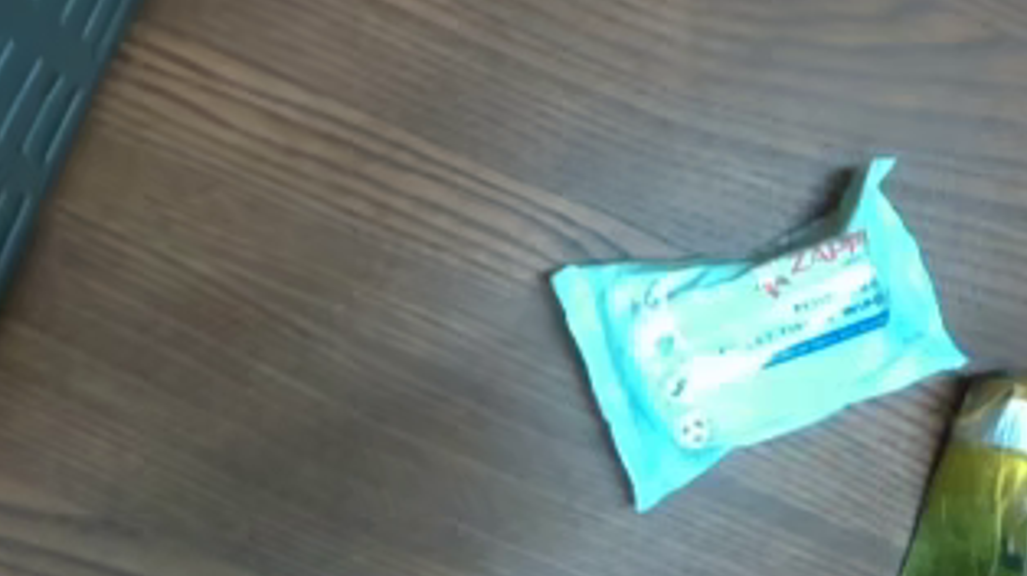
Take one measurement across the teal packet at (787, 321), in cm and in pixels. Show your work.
Real size ≈ 12.3 cm
Endpoints: (595, 392), (924, 272)
Size in pixels = √((924 - 595)² + (392 - 272)²) = 350 px
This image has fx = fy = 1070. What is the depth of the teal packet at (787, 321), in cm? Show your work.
Distance = focal length · real size / size in pixels = 1070 · 12.3 / 350 = 37.6 cm
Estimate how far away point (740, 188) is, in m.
0.384
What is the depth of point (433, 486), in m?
0.368
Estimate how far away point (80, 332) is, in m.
0.360
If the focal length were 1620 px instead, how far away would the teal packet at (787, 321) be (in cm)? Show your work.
Distance = focal length · real size / size in pixels = 1620 · 12.3 / 350 = 56.9 cm
